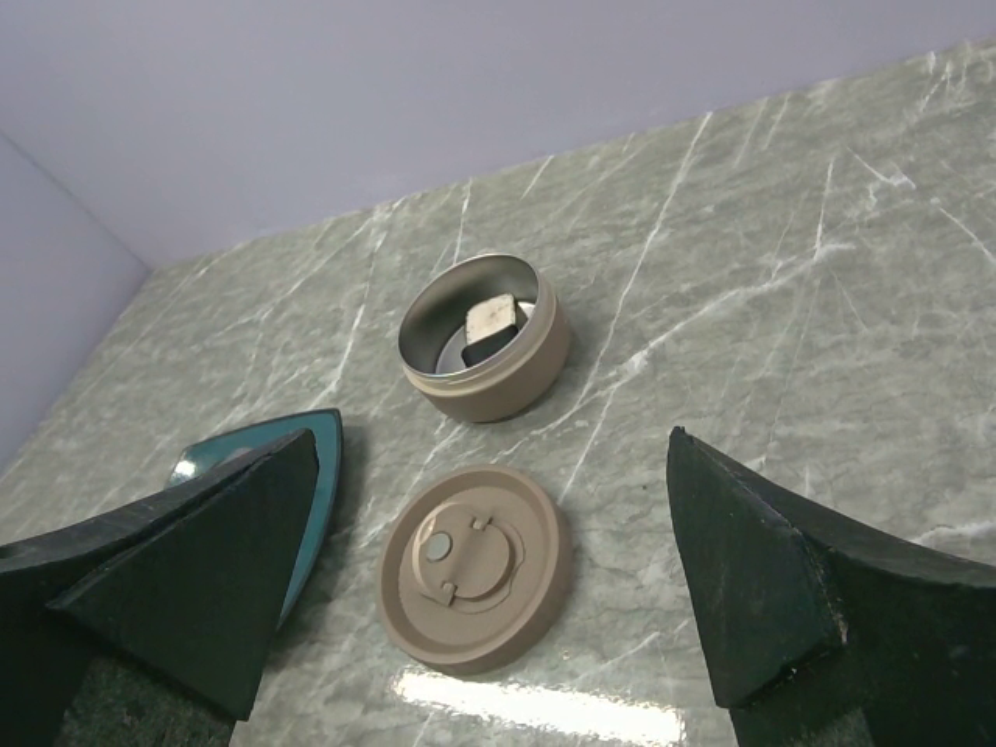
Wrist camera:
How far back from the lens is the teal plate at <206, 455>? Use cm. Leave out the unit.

50.5

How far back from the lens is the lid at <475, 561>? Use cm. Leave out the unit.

33.6

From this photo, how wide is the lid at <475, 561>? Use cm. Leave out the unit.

11.1

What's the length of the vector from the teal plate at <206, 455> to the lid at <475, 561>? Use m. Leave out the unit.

0.290

